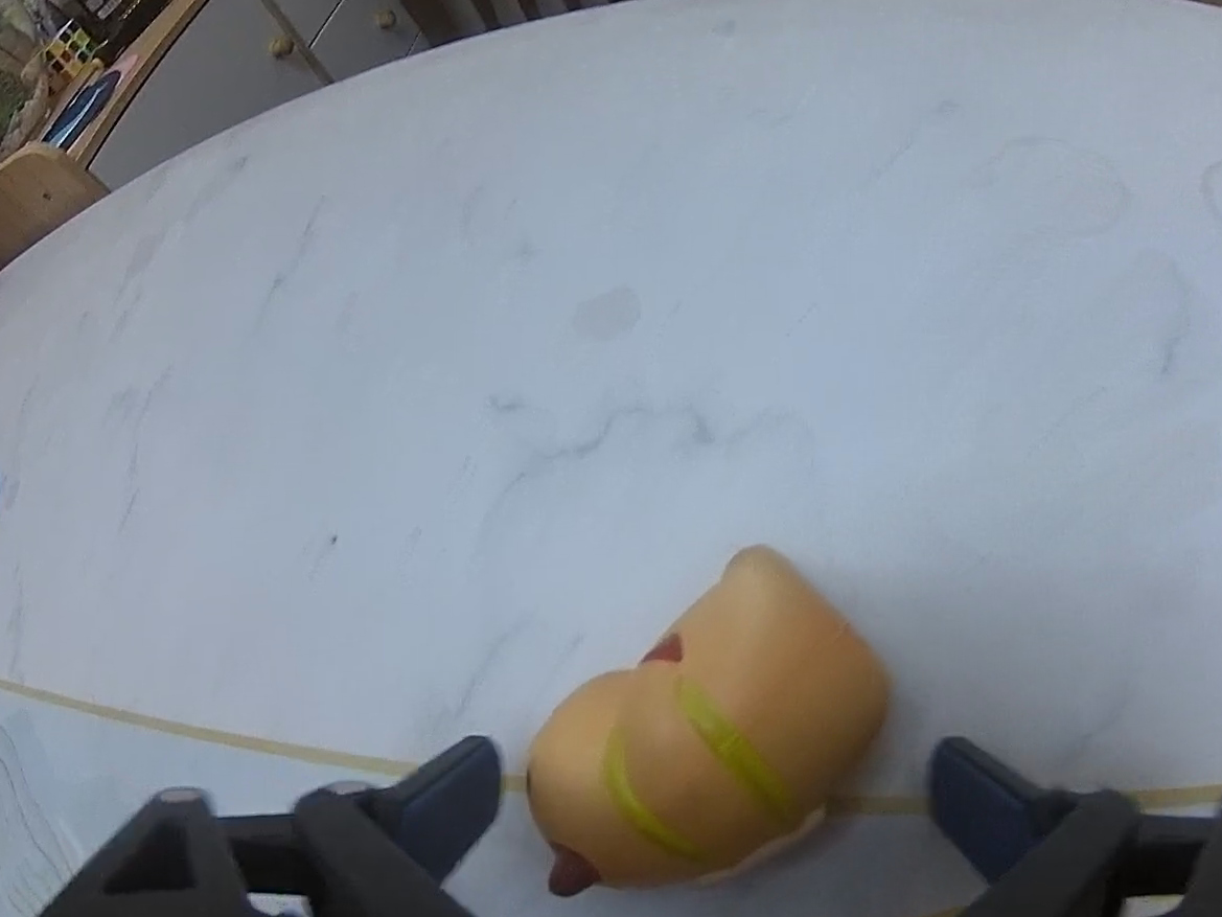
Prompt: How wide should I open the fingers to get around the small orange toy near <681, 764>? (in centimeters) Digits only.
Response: 4.1

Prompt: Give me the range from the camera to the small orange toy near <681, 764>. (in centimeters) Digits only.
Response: 13.0

